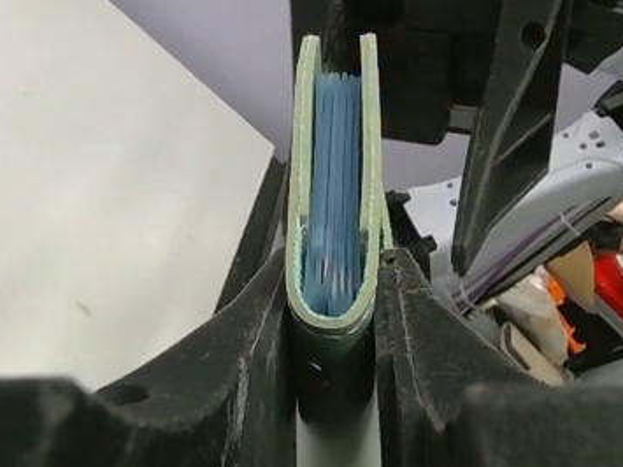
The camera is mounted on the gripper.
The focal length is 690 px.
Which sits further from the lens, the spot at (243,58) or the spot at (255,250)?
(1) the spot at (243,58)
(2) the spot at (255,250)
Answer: 1
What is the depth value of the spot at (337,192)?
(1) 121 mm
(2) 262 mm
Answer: 1
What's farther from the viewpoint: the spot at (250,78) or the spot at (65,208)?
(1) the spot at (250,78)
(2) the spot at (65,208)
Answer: 1
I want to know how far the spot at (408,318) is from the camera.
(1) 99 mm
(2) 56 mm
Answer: 1
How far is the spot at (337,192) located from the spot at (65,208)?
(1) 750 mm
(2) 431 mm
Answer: 2
